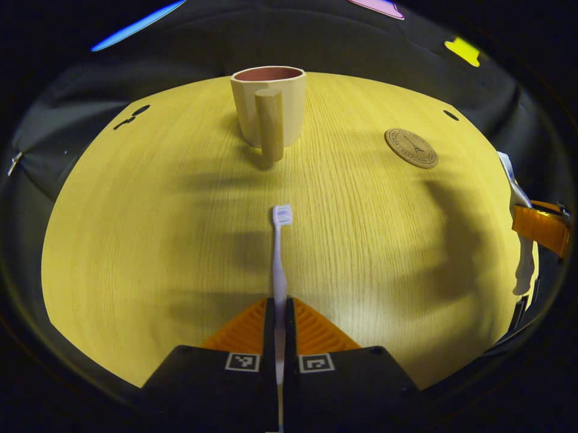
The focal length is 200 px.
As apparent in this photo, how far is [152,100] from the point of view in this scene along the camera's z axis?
1.027ft

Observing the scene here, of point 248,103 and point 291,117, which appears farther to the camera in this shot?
point 291,117

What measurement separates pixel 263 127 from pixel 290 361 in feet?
0.593

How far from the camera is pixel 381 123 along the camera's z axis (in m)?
0.254

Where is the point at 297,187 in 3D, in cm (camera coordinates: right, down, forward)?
(0.8, -3.3, 18.8)

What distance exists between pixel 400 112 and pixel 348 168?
0.811 ft

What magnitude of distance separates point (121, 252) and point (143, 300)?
66mm

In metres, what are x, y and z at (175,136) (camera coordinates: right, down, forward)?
(-0.168, -0.137, 0.229)

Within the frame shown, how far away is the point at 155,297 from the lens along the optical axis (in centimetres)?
13.0

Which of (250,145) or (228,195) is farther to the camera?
(250,145)

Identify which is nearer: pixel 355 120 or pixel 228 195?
pixel 228 195

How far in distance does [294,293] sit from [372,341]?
88 millimetres

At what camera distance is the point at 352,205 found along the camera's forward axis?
0.180m

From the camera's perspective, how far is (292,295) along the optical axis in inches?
5.52

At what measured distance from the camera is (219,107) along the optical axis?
26.6 centimetres

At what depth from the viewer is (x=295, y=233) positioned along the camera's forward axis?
166mm

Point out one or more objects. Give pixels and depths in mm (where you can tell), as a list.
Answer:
- round wooden table [139, 240]: 154 mm
- beige cup [268, 105]: 121 mm
- toothpaste tube [517, 192]
- round cork coaster [412, 148]: 229 mm
- white toothbrush [280, 285]: 140 mm

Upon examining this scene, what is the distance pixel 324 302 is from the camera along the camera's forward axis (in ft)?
0.452
